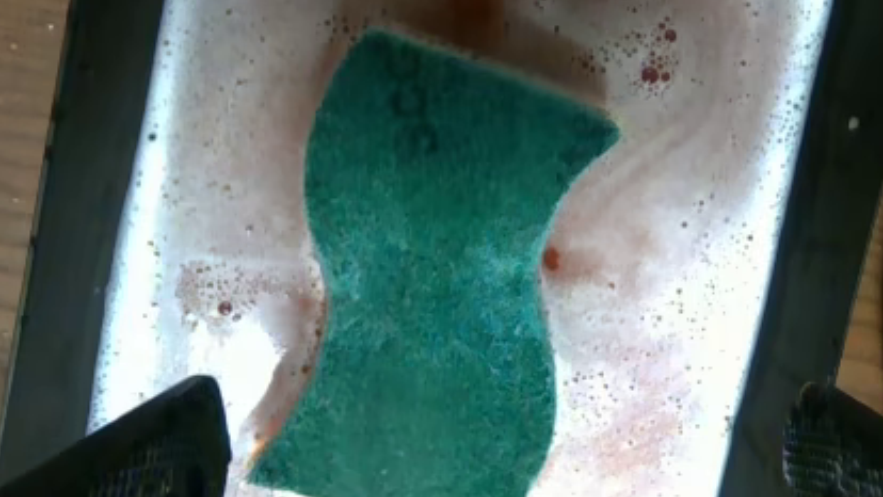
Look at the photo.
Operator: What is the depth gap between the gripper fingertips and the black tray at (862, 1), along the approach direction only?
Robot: Approximately 12.6 cm.
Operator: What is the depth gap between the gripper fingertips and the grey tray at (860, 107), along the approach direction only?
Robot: Approximately 11.6 cm.
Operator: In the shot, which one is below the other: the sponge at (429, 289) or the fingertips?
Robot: The fingertips.
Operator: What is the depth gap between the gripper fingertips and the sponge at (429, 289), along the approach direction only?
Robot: Approximately 7.3 cm.
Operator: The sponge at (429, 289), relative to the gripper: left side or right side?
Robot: Left.
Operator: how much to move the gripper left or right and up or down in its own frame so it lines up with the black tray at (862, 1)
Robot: 10.1 cm right, 3.0 cm up.
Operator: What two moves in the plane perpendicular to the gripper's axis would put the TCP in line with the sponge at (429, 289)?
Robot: 1.9 cm left, 3.1 cm down.
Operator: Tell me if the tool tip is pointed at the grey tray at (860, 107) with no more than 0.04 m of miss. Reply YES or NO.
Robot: NO.
